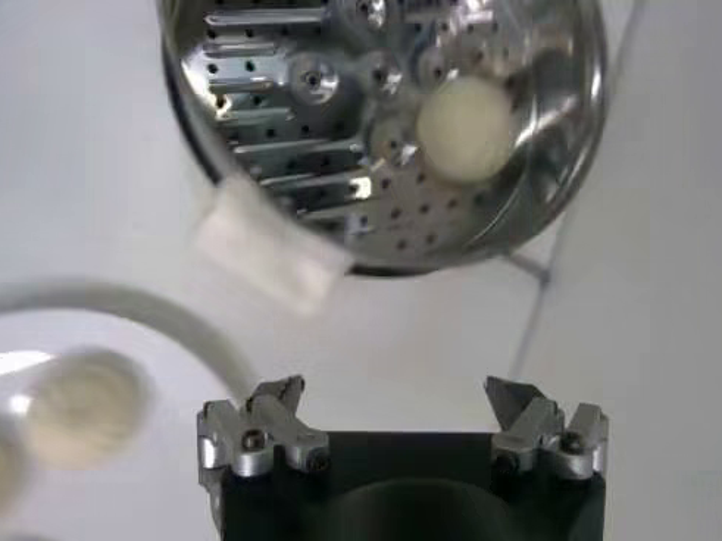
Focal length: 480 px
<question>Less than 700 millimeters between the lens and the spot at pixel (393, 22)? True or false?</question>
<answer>true</answer>
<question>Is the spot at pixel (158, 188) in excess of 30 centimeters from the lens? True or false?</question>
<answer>true</answer>
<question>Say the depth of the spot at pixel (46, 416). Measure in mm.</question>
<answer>368 millimeters</answer>
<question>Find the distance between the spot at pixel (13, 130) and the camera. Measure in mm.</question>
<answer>405 millimeters</answer>
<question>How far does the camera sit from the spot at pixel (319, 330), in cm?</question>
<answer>48 centimeters</answer>
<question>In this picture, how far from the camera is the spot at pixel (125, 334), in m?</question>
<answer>0.40 meters</answer>
